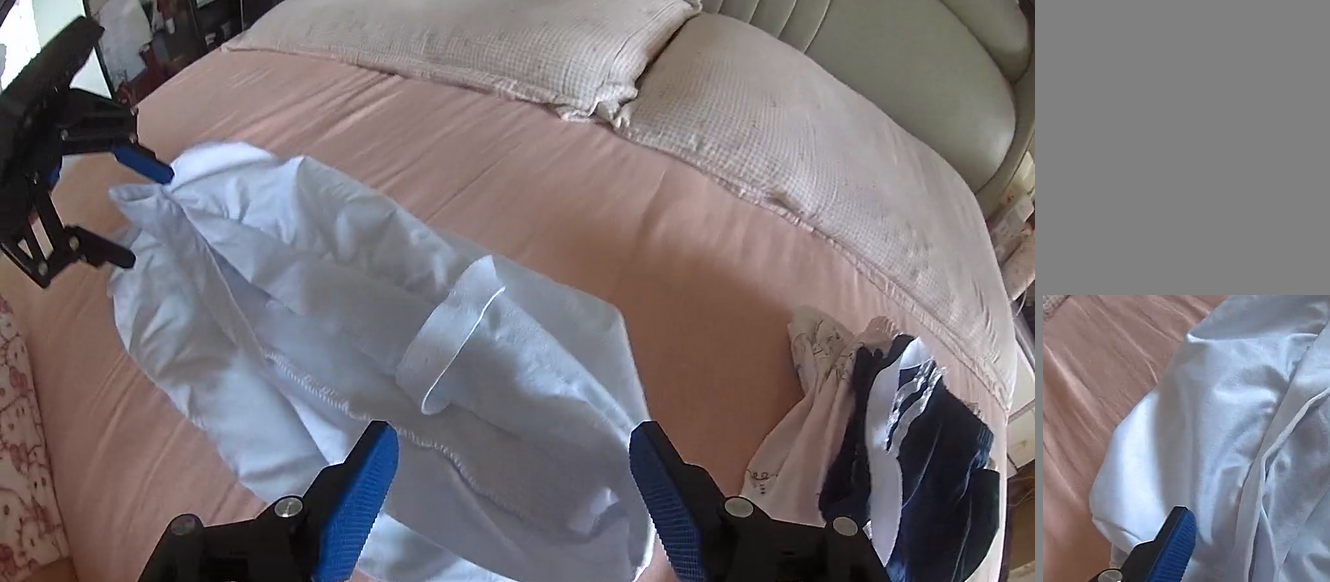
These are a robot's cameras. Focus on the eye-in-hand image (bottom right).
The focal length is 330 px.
[request] Along the viewing direction, how far away is the pale blue cotton shirt at pixel (x=1326, y=393)?
[reply] 14.1 cm
[request] distance camera pixel (x=1265, y=364)
[reply] 16.0 cm
[request] I want to know how far pixel (x=1116, y=385) is from the camera.
[reply] 24.0 cm
[request] Based on this photo, what's the distance between the pale blue cotton shirt at pixel (x=1326, y=393) and pixel (x=1116, y=385)?
[reply] 15.4 cm
[request] How far from the camera would you say pixel (x=1309, y=495) is?
[reply] 13.8 cm
[request] I want to know how far pixel (x=1044, y=532) is from the camera.
[reply] 21.5 cm
